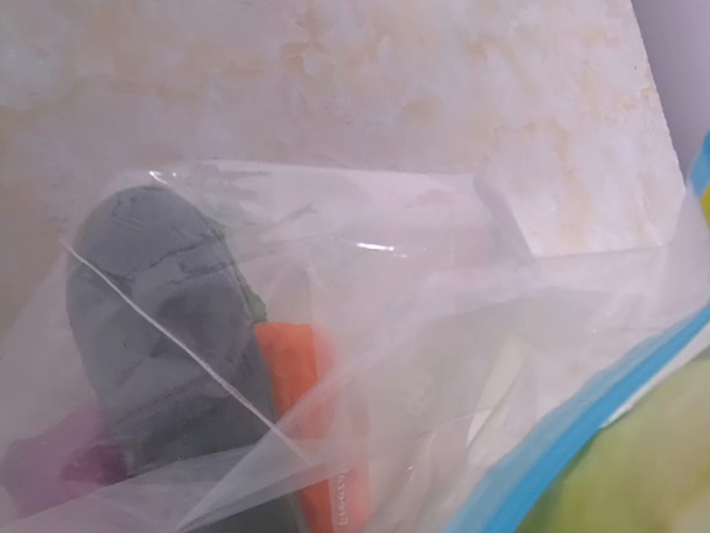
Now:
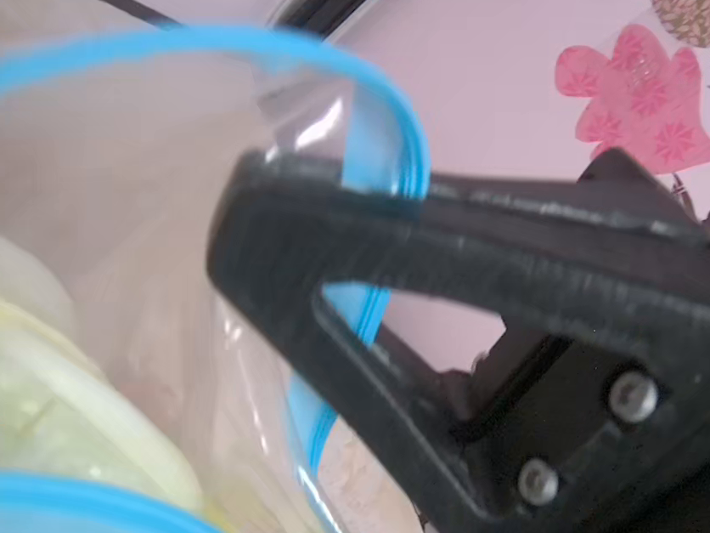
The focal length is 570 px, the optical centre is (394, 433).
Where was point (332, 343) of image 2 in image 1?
moved
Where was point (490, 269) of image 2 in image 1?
moved
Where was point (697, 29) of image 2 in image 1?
out of view
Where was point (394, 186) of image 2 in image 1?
moved
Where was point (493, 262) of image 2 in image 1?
moved
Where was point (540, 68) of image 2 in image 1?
out of view
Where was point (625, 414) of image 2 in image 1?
moved
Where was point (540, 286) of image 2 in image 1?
moved
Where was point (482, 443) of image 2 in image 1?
moved
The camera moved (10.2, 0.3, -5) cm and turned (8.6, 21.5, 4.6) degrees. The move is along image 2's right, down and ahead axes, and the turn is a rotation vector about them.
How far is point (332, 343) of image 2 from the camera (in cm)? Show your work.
Match in image 1: it moved, so can't triangulate
Depth ≈ 8.5 cm
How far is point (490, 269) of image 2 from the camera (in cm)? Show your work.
Match in image 1: it moved, so can't triangulate
Depth ≈ 7.7 cm
